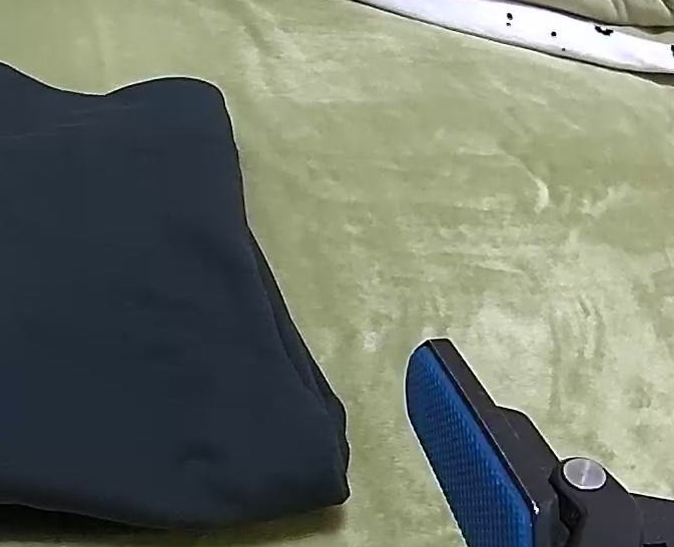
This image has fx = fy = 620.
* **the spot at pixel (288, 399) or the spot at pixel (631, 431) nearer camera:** spot at pixel (288, 399)
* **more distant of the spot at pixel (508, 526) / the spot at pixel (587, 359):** spot at pixel (587, 359)
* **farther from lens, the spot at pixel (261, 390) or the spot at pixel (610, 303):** spot at pixel (610, 303)
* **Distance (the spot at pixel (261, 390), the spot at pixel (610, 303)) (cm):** 26.2
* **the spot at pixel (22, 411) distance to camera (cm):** 25.0
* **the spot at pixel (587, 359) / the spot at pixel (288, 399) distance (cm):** 20.4
